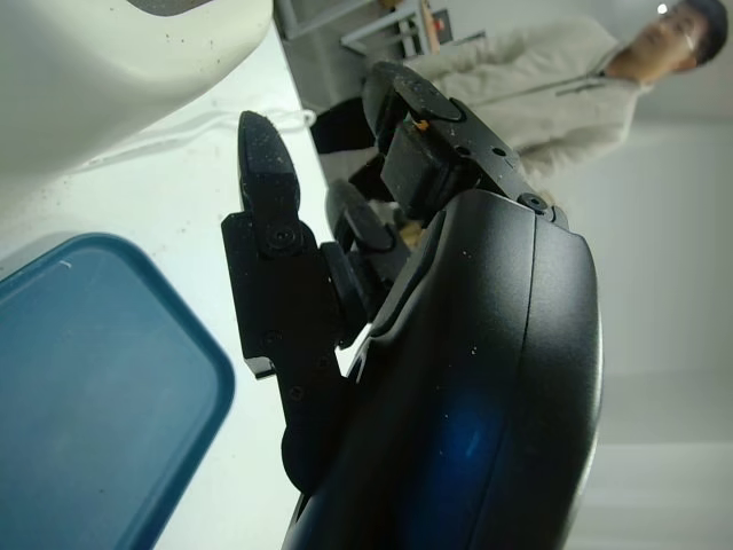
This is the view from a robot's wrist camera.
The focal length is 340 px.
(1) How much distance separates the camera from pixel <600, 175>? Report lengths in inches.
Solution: 122.1 in from the camera.
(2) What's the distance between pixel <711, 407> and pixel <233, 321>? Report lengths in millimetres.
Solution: It's about 4524 mm.
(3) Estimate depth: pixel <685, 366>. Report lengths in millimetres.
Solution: Roughly 3100 mm from the viewpoint.
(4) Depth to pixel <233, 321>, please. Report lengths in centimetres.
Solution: The camera is 30.6 cm from pixel <233, 321>.
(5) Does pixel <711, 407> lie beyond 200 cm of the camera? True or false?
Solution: true
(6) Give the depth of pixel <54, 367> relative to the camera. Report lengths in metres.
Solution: 0.178 m from the camera.
